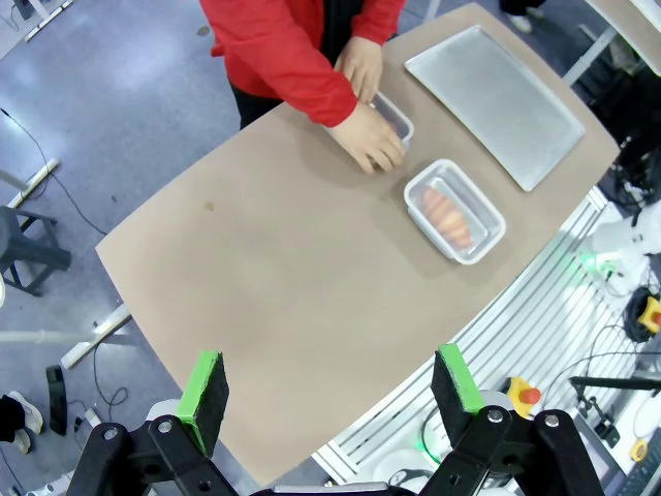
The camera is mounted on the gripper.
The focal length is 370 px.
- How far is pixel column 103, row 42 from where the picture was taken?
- 184.5 cm
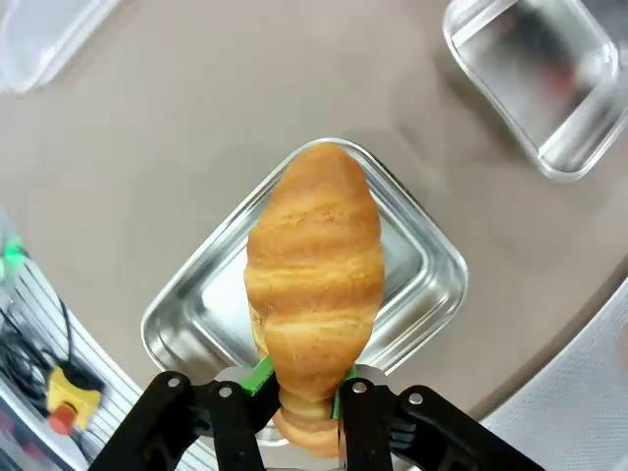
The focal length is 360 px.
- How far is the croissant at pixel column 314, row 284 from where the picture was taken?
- 10.7 cm
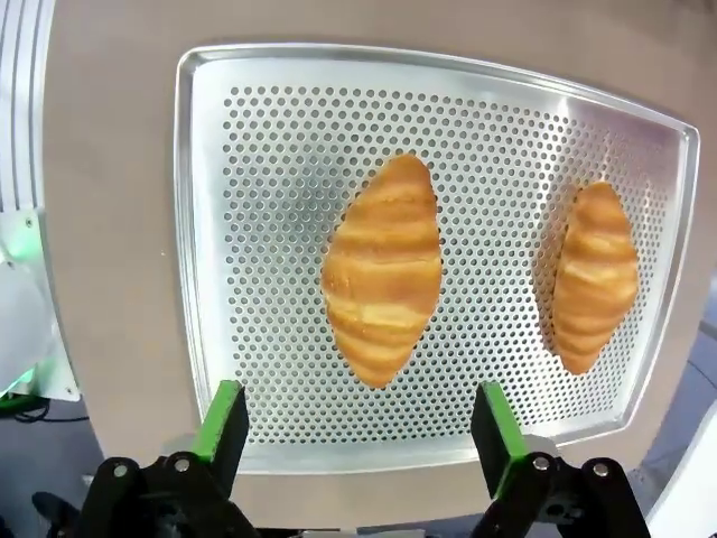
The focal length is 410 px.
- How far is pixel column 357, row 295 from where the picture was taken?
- 22.0 cm
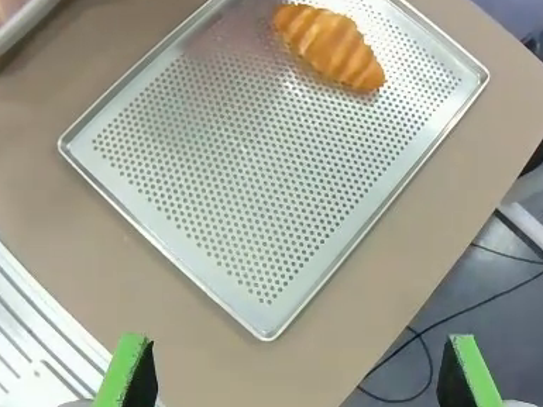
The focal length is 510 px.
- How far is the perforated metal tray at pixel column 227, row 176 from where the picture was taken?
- 52.7 cm
